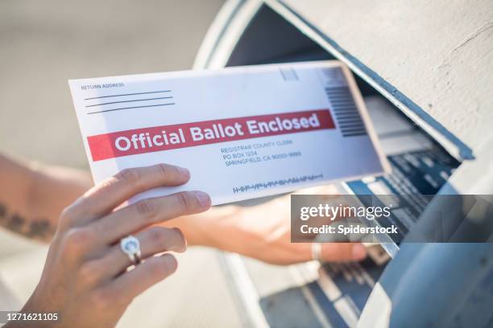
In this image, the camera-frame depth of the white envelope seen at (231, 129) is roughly 47.6 centimeters.
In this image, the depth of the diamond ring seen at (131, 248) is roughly 42.9 centimeters.
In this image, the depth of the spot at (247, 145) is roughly 47.6 centimeters.
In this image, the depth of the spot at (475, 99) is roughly 41.1 centimeters.
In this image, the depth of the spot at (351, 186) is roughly 49.7 centimeters.
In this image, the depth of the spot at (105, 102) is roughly 45.4 centimeters.
